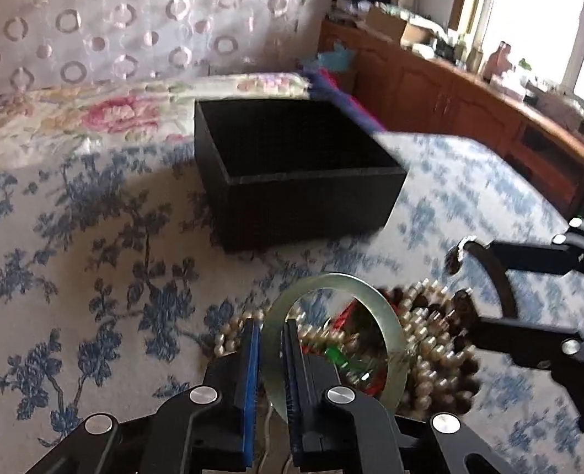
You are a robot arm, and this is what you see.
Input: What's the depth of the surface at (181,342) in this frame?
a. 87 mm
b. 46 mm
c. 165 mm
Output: c
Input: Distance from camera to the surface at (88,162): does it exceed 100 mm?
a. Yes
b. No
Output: a
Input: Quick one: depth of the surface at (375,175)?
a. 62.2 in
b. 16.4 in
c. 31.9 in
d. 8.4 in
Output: d
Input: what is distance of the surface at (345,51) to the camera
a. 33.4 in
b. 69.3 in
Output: b
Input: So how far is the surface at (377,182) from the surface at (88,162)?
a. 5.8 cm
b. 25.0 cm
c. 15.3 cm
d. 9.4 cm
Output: b
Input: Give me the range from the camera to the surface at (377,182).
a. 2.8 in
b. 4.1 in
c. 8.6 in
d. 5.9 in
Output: c
